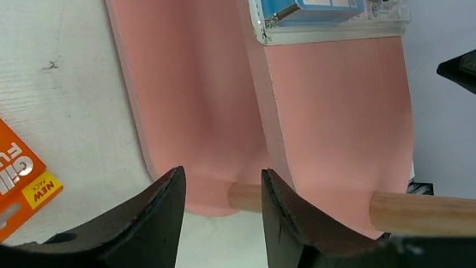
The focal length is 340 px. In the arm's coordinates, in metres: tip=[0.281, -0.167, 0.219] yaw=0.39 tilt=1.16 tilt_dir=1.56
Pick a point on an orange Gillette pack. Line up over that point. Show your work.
Orange Gillette pack: at (8, 183)
Where the gripper would land: (84, 173)
Error right in the picture ≈ -0.060 m
Error up in the picture ≈ -0.008 m
Picture right, in the arm's axes = (cos(yaw), sin(yaw)) = (cos(0.39), sin(0.39)) = (0.925, 0.380)
Picture up, in the arm's axes = (-sin(yaw), cos(yaw)) = (-0.380, 0.925)
Move = error right * picture right + error up * picture up = -0.060 * (0.925, 0.380) + (-0.008) * (-0.380, 0.925) = (-0.052, -0.030) m
Target = tip + move = (0.281, -0.167) + (-0.052, -0.030) = (0.229, -0.197) m
Length of the move = sqrt((-0.052)^2 + (-0.030)^2) = 0.060 m
Lined up before the move (within 0.02 m)? 0.060 >= 0.02, so no
